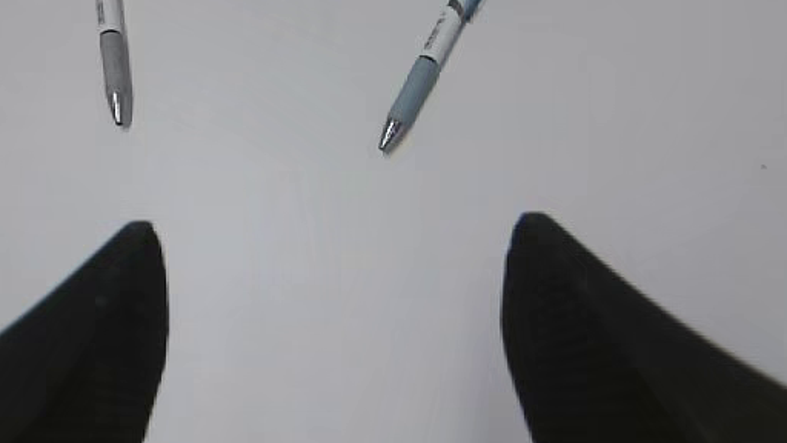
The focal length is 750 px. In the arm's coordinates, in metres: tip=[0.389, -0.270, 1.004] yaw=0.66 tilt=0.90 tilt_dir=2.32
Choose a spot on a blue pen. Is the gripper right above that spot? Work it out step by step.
Blue pen: at (443, 40)
Spot straight below the gripper: (385, 416)
Offset right in the image ≈ 0.037 m
Offset up in the image ≈ 0.176 m
Image right, in the arm's axes = (cos(yaw), sin(yaw)) = (cos(0.66), sin(0.66)) = (0.790, 0.613)
Image up, in the arm's axes = (-sin(yaw), cos(yaw)) = (-0.613, 0.790)
Move = offset right × image right + offset up × image up = 0.037 × (0.790, 0.613) + 0.176 × (-0.613, 0.790) = (-0.079, 0.162) m
New position = tip + move = (0.389, -0.270) + (-0.079, 0.162) = (0.310, -0.108) m
Distance to move = √((-0.079)² + 0.162²) = 0.180 m
Lined up (within 0.02 m)? 0.180 ≥ 0.02, so no
